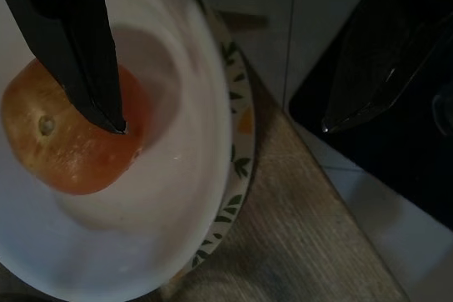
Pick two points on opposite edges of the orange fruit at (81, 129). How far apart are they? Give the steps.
Physical size ~ 7.0 cm
Edge pixels: (3, 124), (149, 134)
Size in pixels = sqrt((149 - 3)**2 + (134 - 124)**2) = 146 px
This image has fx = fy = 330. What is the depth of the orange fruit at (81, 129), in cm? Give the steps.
Depth = focal length * physical size / size in pixels = 330 * 7.0 / 146 = 15.8 cm
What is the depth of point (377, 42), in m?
0.079
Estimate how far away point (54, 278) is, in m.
0.165
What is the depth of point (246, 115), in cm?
16.2
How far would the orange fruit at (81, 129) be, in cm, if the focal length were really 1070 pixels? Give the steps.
Depth = focal length * physical size / size in pixels = 1070 * 7.0 / 146 = 51.3 cm
